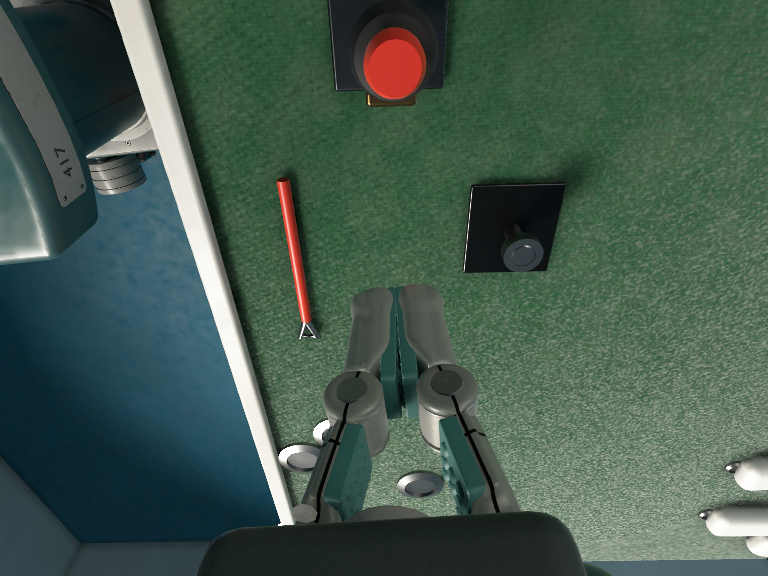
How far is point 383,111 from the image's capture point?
38.2cm

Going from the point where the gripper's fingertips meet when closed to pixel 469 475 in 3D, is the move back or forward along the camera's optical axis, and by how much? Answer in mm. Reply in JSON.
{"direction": "back", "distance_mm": 43}

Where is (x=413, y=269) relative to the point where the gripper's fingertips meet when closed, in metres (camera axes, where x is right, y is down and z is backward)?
(0.028, -0.032, -0.359)

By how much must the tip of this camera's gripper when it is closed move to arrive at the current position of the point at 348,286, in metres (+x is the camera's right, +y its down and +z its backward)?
(-0.043, -0.013, -0.372)

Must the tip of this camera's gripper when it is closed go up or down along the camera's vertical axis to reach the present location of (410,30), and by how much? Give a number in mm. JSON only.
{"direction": "up", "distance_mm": 105}

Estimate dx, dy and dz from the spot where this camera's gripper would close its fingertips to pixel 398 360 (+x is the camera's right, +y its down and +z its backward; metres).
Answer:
(0.000, 0.006, 0.011)

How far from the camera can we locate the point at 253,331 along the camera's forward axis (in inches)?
20.86

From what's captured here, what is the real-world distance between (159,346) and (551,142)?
5.208 ft

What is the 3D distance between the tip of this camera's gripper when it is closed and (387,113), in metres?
0.309

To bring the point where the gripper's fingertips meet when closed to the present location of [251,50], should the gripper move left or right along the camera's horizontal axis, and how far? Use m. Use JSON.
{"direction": "left", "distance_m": 0.110}

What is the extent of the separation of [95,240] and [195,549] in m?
1.955

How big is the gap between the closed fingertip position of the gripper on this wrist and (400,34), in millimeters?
100

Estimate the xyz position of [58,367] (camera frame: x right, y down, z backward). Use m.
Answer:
(-1.228, 0.300, -1.672)

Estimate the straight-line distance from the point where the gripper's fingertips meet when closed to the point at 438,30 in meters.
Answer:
0.304

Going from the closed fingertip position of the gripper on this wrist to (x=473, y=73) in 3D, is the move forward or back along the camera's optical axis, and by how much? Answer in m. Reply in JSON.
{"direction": "forward", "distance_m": 0.245}

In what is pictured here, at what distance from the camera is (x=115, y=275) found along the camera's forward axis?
1.425 m

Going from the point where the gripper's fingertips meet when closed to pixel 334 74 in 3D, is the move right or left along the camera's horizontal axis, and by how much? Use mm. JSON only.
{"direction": "left", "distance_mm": 44}

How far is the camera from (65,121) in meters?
0.394

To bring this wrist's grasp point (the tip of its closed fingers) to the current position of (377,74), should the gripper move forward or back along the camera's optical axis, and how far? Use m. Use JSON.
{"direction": "forward", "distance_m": 0.032}

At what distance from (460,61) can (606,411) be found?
50.8 centimetres
